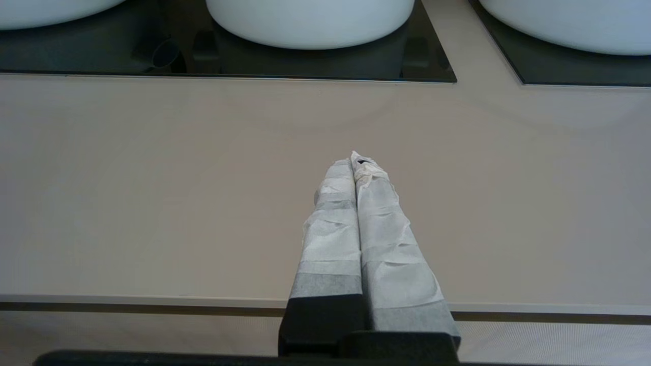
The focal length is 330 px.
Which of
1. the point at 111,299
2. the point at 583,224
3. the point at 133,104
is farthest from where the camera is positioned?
the point at 133,104

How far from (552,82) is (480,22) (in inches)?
6.32

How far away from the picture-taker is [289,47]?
17.06 inches

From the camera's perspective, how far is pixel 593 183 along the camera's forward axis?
0.306m

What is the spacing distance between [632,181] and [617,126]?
0.264 ft

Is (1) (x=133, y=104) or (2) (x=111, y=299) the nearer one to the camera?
(2) (x=111, y=299)

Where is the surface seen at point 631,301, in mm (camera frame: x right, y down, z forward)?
(224, 86, 239)

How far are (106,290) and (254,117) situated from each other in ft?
0.693

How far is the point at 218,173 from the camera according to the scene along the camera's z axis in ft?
1.028

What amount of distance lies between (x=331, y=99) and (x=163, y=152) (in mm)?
190

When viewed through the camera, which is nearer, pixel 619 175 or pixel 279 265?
pixel 279 265

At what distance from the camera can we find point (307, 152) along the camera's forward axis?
33.0cm

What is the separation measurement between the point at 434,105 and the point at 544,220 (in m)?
0.166

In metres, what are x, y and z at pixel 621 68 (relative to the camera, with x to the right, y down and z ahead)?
(0.376, -0.149, 0.416)

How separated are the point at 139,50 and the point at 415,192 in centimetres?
41.5

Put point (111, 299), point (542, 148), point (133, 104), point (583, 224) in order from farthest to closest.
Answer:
1. point (133, 104)
2. point (542, 148)
3. point (583, 224)
4. point (111, 299)

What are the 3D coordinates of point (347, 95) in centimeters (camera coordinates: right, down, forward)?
(2.4, -10.5, 38.6)

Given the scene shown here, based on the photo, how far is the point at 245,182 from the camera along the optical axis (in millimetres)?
306

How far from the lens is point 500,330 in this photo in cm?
24.1

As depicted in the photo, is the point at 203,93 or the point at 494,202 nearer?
the point at 494,202

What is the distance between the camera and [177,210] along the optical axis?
288 millimetres

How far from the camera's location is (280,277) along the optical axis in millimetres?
250

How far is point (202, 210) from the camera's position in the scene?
28.8 cm
